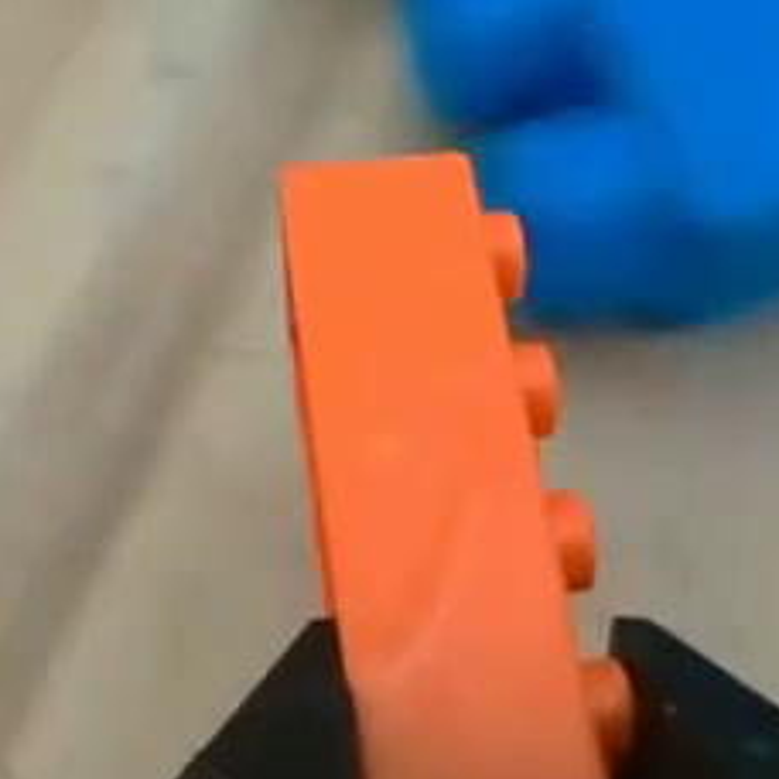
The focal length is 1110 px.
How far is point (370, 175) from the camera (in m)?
0.106
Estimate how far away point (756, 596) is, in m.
0.145
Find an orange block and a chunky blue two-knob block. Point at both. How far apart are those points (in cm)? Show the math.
Orange block: at (456, 548), depth: about 9.2 cm
Chunky blue two-knob block: at (685, 66), depth: about 13.6 cm
Gap in the image plane: about 6.5 cm
Depth gap = 13.6 - 9.2 = 4.4 cm
Distance = sqrt(gap in the image plane^2 + depth gap^2) = sqrt(6.5^2 + 4.4^2) = 7.8 cm
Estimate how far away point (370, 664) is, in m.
0.088
